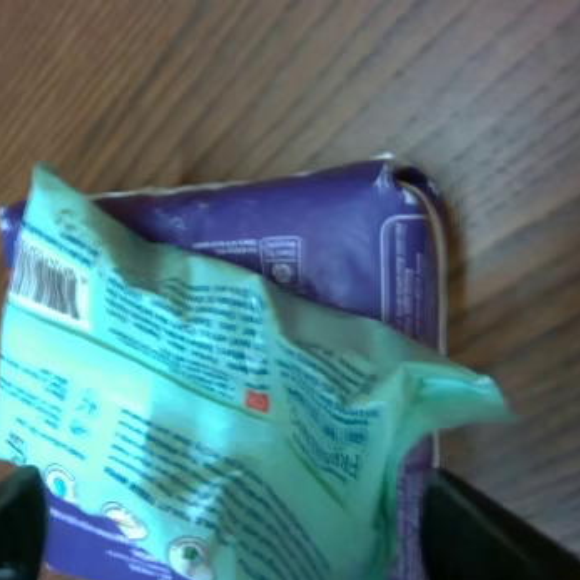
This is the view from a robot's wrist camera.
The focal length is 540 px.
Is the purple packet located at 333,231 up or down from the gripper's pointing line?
up
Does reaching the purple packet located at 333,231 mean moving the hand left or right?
right
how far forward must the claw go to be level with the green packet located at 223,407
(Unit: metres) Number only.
0.027
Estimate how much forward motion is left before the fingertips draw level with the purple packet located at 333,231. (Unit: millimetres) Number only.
61
